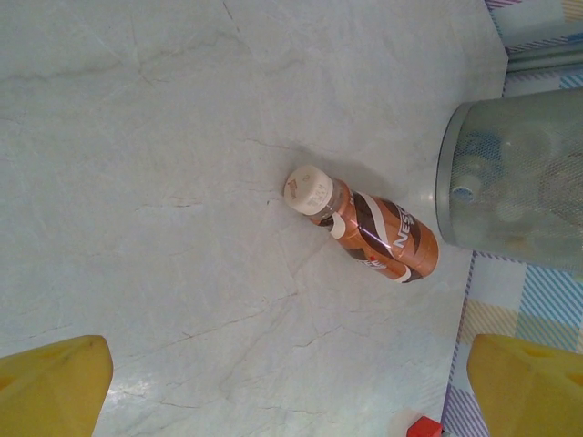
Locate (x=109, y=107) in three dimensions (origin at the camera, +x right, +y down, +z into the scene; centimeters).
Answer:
(-8.2, -5.2, 16.5)

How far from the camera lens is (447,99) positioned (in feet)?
1.51

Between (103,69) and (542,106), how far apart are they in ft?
1.53

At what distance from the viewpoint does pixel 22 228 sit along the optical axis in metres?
0.15

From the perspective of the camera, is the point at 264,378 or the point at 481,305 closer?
the point at 264,378

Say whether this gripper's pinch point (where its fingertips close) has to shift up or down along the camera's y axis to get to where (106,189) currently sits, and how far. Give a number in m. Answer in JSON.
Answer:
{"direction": "up", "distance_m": 0.049}

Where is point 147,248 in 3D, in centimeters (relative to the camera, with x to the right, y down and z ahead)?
(-7.3, 1.5, 18.8)

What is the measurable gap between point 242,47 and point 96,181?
11.8 cm

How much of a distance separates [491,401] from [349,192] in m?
0.19

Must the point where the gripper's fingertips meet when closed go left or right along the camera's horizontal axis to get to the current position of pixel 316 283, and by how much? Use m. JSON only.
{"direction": "right", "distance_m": 0.025}

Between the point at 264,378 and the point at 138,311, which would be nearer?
the point at 138,311

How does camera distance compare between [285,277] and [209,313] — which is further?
[285,277]

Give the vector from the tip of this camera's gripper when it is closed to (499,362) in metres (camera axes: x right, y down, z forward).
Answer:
(0.048, -0.003, -0.012)

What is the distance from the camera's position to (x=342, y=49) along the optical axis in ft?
0.94

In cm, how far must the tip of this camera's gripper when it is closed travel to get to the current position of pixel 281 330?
19.1

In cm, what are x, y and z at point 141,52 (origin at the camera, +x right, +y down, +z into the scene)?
(-7.0, -8.1, 17.2)

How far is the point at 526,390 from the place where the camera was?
7.2cm

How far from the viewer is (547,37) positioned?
60.6 cm

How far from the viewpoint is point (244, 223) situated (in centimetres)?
23.5

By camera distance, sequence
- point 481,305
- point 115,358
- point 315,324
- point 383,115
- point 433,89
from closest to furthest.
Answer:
point 115,358
point 315,324
point 383,115
point 433,89
point 481,305

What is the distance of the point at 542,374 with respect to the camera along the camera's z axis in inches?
2.68

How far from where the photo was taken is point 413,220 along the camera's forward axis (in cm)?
29.5

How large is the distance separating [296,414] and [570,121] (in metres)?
0.42

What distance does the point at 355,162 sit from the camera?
0.32 metres

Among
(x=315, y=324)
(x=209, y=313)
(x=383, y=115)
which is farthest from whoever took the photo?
(x=383, y=115)

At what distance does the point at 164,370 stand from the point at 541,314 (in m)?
0.68

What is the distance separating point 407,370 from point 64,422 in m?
0.49
